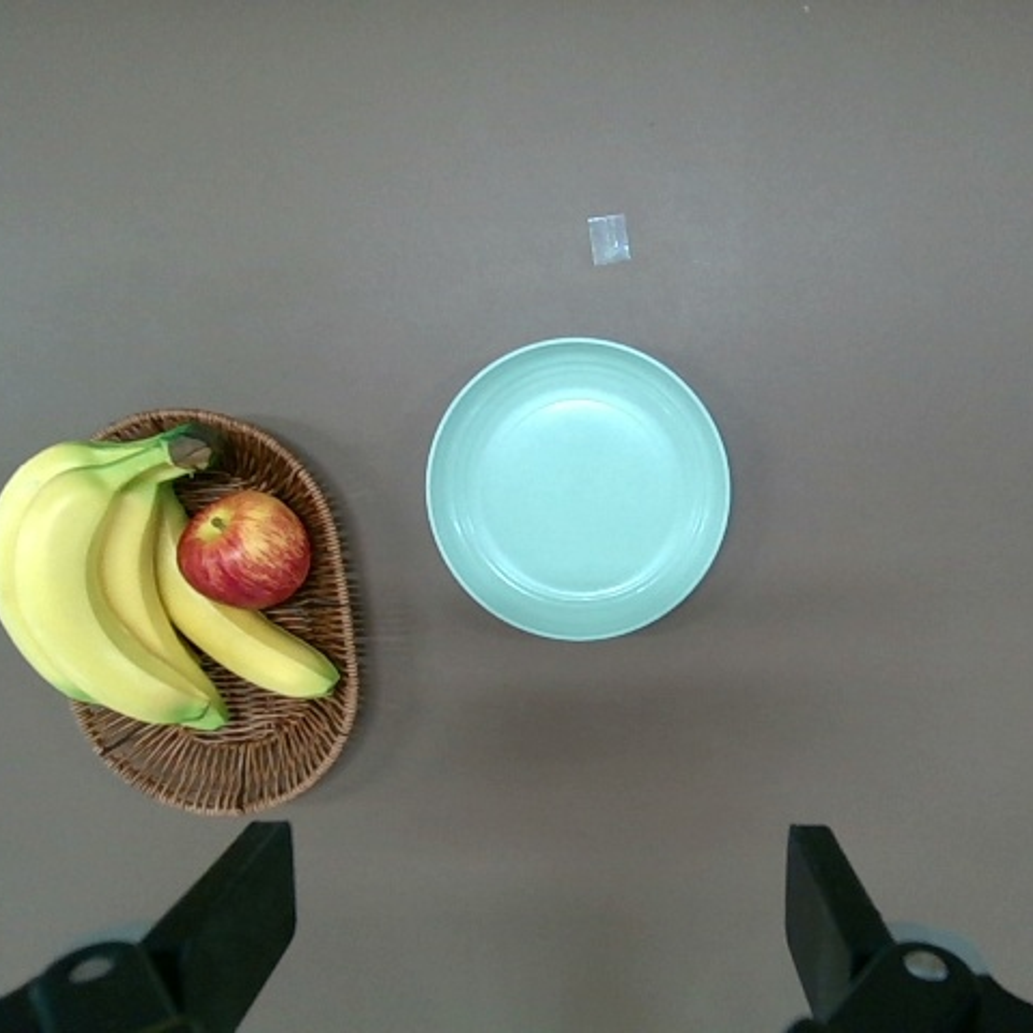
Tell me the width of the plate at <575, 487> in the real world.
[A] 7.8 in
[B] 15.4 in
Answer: [A] 7.8 in
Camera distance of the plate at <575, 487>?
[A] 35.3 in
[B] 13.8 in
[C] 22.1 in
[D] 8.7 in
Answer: [C] 22.1 in
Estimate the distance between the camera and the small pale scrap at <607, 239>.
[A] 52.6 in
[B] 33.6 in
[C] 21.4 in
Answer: [C] 21.4 in
